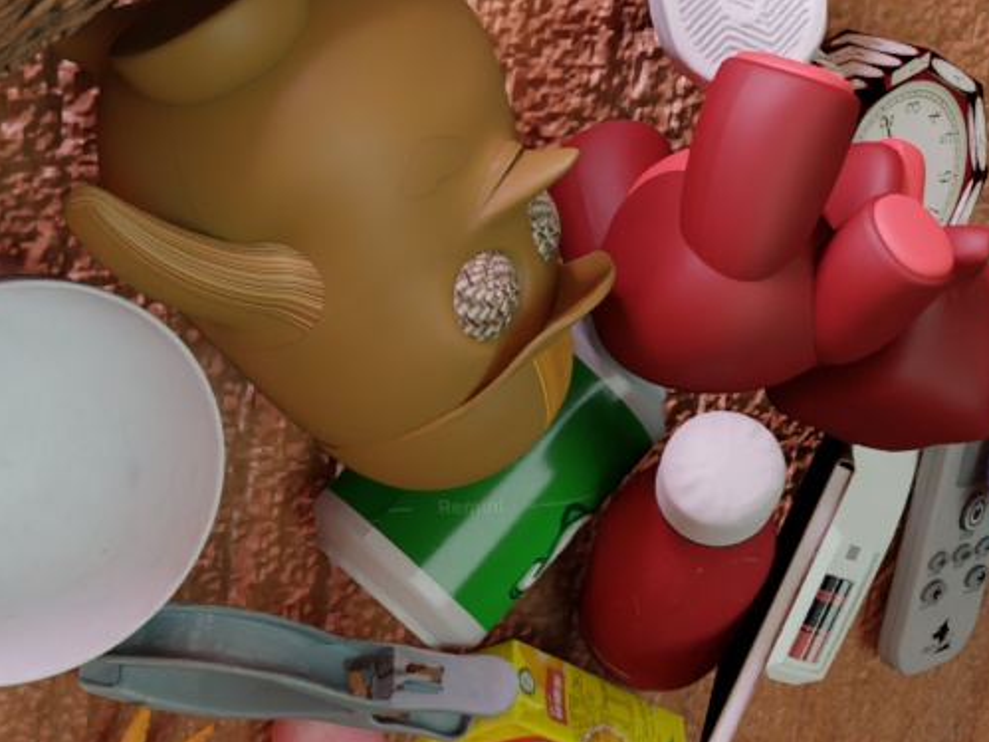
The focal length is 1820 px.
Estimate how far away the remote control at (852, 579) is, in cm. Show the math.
Edges: (890, 452), (795, 684)
Real size across the line of sight: about 12.5 cm
Size in pixels = sqrt((890 - 795)^2 + (684 - 452)^2) = 251 px
Depth = focal length * real size / size in pixels = 1820 * 12.5 / 251 = 90.6 cm
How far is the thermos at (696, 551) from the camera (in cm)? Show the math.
Edges: (759, 422), (611, 677)
Real size across the line of sight: about 11.9 cm
Size in pixels = sqrt((759 - 611)^2 + (677 - 422)^2) = 295 px
Depth = focal length * real size / size in pixels = 1820 * 11.9 / 295 = 73.4 cm
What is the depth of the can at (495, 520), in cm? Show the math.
Edges: (594, 326), (359, 586)
Real size across the line of sight: about 14.1 cm
Size in pixels = sqrt((594 - 359)^2 + (586 - 326)^2) = 350 px
Depth = focal length * real size / size in pixels = 1820 * 14.1 / 350 = 73.3 cm
